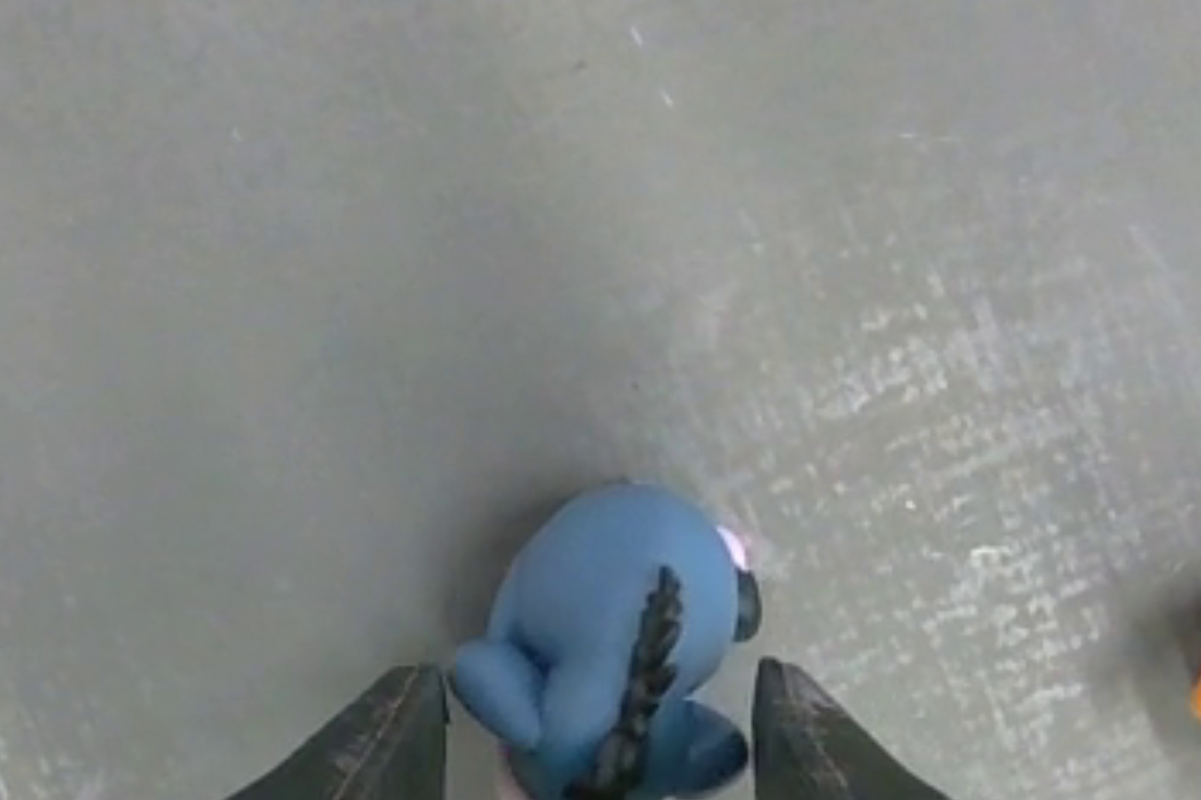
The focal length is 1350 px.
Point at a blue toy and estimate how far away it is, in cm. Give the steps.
Position in the image: (622, 609)
Endpoints: (555, 517), (673, 799)
Apparent size = sqrt((673 - 555)^2 + (799 - 517)^2) = 306 px
True size ≈ 3.4 cm
Depth = focal length * true size / apparent size = 1350 * 3.4 / 306 = 15.0 cm
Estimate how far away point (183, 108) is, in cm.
16.1
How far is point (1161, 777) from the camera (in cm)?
18.1
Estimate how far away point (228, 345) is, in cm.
16.3
